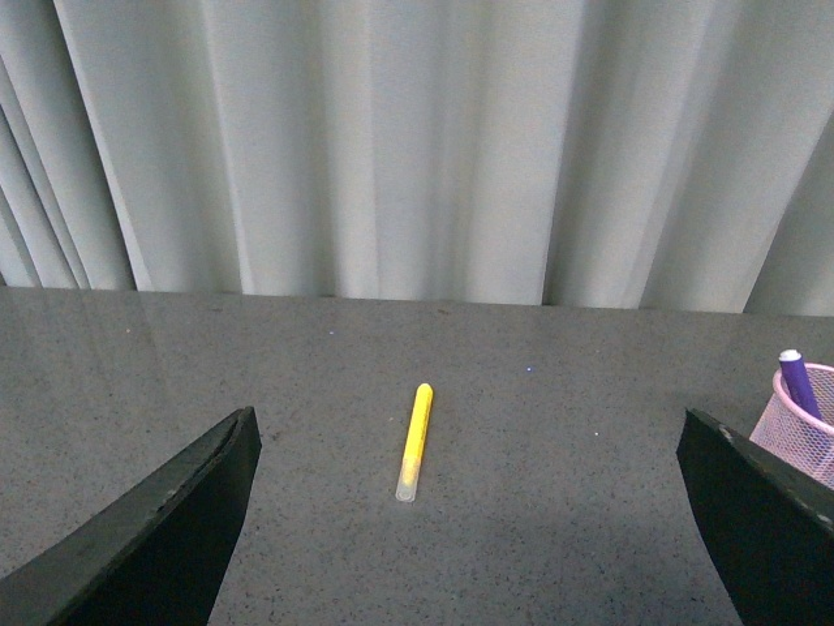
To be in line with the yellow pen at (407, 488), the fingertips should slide 1.7 cm to the left.
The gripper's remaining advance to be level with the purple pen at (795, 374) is 24.6 cm.
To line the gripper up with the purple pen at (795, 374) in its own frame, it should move 28.4 cm to the right and 16.7 cm down.
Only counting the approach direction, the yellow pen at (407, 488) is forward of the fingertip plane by 21.2 cm.
